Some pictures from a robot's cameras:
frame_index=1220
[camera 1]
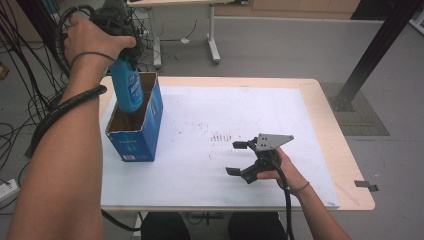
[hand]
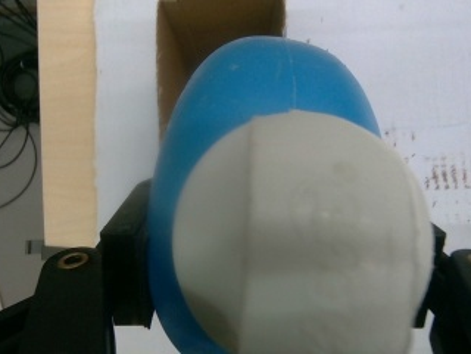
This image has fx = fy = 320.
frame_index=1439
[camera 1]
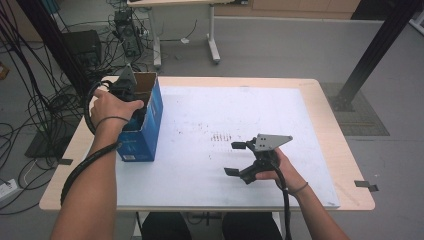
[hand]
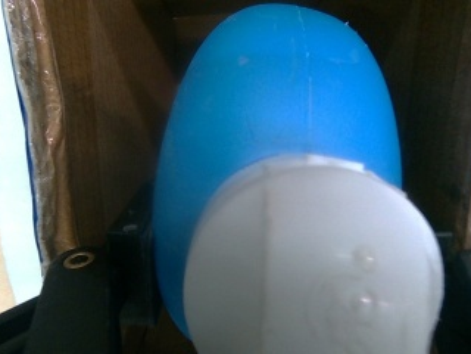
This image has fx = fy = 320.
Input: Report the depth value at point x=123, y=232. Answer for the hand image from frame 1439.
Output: Approx. 3 in
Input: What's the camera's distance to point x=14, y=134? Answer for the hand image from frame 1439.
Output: Approx. 9 in
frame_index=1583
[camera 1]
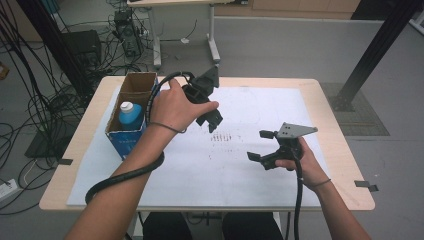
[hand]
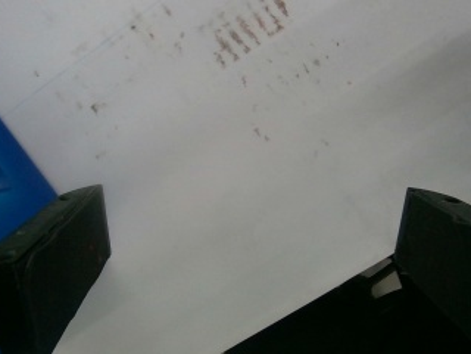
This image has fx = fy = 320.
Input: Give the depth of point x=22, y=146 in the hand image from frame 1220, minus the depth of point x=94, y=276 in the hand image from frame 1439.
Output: 38 in
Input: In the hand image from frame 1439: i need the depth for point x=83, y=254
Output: Approx. 3 in
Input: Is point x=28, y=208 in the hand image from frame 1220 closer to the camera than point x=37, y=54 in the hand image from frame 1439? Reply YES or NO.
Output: NO
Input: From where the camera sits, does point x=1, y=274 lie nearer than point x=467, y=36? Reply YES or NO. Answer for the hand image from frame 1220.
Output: NO
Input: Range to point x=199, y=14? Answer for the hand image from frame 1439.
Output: Approx. 8 in
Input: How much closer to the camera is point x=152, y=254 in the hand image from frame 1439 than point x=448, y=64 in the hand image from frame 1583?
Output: 8 in
